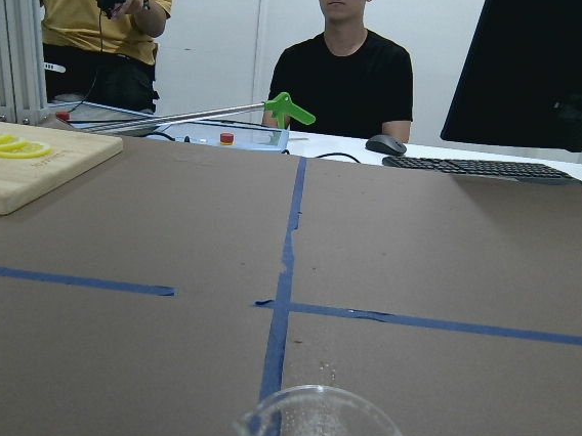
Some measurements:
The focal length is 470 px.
1. Tell me how far into the scene the surface at 138,51 sits, measured from the camera. A rough figure will do.
approximately 170 cm
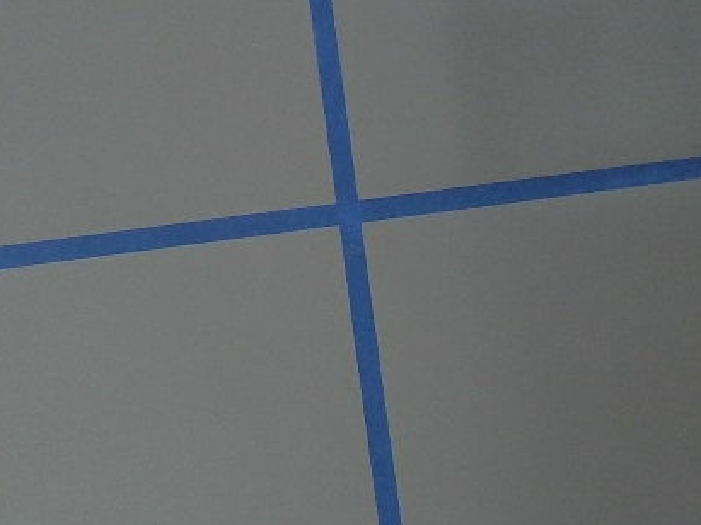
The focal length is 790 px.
2. Tell me how far into the scene the surface at 21,116 sits, measured from the camera. A rough figure will do.
approximately 34 cm
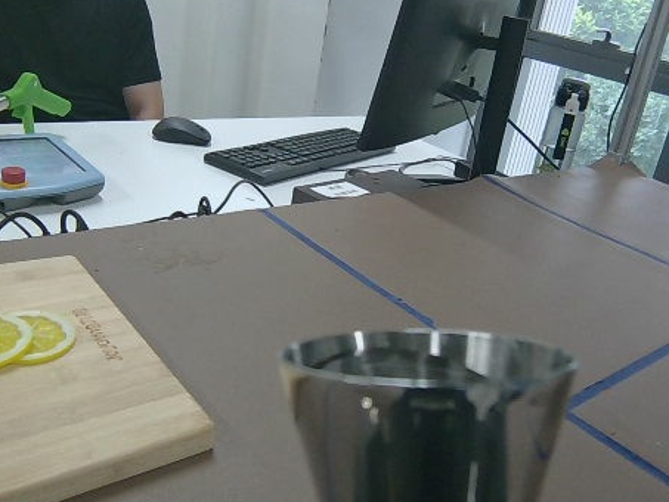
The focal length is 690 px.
3. Tell me how far into the scene the surface at 93,452 sits, measured from the camera. A rough figure will do.
approximately 37 cm
